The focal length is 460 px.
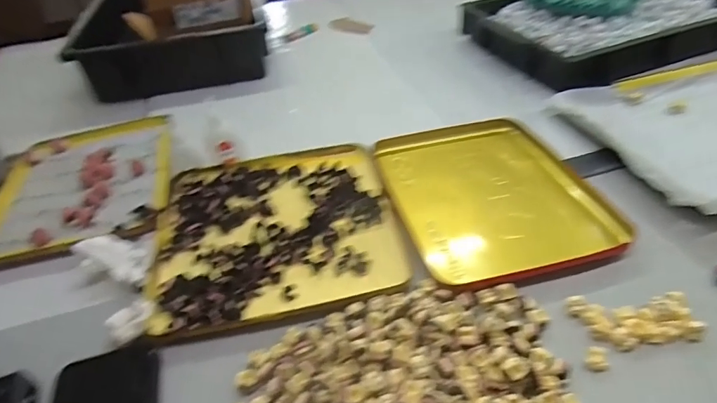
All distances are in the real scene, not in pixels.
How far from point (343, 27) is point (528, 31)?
0.379 meters

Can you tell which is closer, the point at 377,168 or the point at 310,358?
the point at 310,358

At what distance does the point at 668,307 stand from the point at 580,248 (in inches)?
3.53

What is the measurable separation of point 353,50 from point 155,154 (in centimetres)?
43.9

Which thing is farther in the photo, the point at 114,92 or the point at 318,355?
the point at 114,92

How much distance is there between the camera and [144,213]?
1.639 ft

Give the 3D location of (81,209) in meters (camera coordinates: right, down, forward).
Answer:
(-0.312, 0.009, 0.520)

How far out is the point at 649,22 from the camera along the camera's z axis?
2.298ft

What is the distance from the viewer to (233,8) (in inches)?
30.57

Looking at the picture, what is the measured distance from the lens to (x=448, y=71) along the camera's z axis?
2.649 feet

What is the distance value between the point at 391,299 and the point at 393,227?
0.096 m

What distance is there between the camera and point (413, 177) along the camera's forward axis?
54.1cm

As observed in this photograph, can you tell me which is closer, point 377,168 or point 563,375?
point 563,375

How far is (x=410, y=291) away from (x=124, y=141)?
488 mm

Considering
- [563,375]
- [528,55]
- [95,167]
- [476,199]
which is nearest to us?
[563,375]

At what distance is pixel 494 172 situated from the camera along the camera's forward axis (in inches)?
21.25

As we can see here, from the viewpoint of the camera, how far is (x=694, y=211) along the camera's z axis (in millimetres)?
435

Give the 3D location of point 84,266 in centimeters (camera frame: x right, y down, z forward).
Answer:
(-25.7, 6.1, 43.3)

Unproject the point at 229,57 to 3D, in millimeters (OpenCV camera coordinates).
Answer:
(-209, -233, 746)

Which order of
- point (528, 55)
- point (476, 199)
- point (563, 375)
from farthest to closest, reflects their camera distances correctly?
1. point (528, 55)
2. point (476, 199)
3. point (563, 375)

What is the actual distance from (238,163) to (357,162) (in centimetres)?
14.5

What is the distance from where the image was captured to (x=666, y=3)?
746mm

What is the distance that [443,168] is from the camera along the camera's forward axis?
1.808ft
